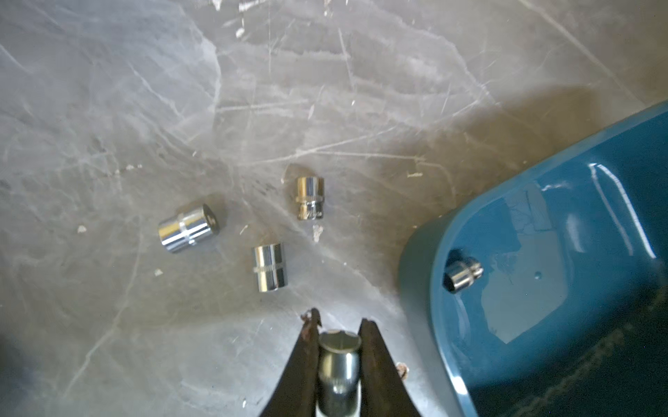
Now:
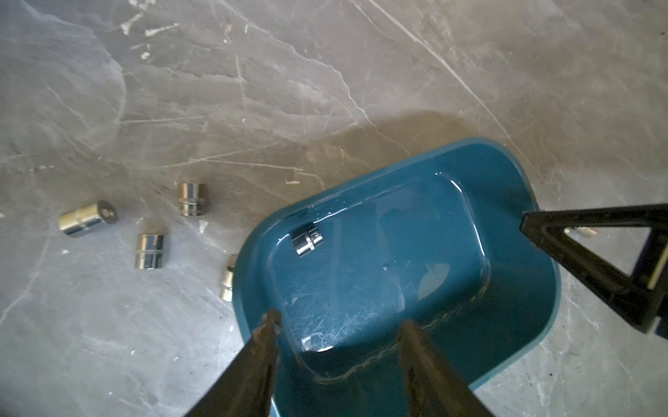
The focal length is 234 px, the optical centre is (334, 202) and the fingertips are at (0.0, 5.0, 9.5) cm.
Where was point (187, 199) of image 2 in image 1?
[306, 198]
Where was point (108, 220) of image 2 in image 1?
[213, 229]
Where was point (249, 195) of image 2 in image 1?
[367, 192]
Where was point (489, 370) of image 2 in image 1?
out of view
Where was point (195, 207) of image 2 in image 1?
[314, 209]
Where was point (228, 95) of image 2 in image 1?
[334, 74]
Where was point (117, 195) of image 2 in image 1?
[215, 199]
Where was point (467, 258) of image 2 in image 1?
[634, 263]
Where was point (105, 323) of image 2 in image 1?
[209, 366]
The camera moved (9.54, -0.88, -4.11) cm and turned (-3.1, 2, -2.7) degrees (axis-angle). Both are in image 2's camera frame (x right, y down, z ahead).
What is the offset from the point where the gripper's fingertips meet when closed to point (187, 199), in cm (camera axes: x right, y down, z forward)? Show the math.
In image 1: (306, 198)
Lens distortion: small
With the camera's turn undone = (306, 198) rotated by (3.1, -2, 2.7) degrees = (298, 184)
Parallax in x = 298 - 187 = 111 px
Pixels from centre = 298 - 334 = -36 px
Depth = (focal length · move right - pixels from centre · move ahead) / parallax = (234 · 9.54 - (-36) · (-4.11)) / 111 = (2232.36 - 147.96) / 111 = 2084.4 / 111 = 18.8 cm
Right of the camera = (x - centre x) · depth / focal length = (187 - 334) · 18.8 / 234 = -11.8 cm
Down from the camera = (y - centre y) · depth / focal length = (199 - 202) · 18.8 / 234 = -0.2 cm
Offset = (right, down, depth) - fingertips = (-11.8, -0.2, 18.8) - (0.0, 5.0, 9.5) = (-11.8, -5.2, 9.3) cm
Is that point where the fingertips would close? no
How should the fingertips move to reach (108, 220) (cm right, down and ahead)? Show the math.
In image 1: (213, 229)
Lens distortion: small
With the camera's turn undone = (213, 229) rotated by (3.1, -2, 2.7) degrees = (202, 211)
Parallax in x = 202 - 108 = 94 px
Pixels from centre = 202 - 334 = -132 px
Depth = (focal length · move right - pixels from centre · move ahead) / parallax = (234 · 9.54 - (-132) · (-4.11)) / 94 = (2232.36 - 542.52) / 94 = 1689.84 / 94 = 18.0 cm
Right of the camera ≈ -17.6 cm
Down from the camera ≈ 1.3 cm
Offset = (right, down, depth) - fingertips = (-17.6, 1.3, 18.0) - (0.0, 5.0, 9.5) = (-17.6, -3.7, 8.5) cm
Is that point where the fingertips would close? no
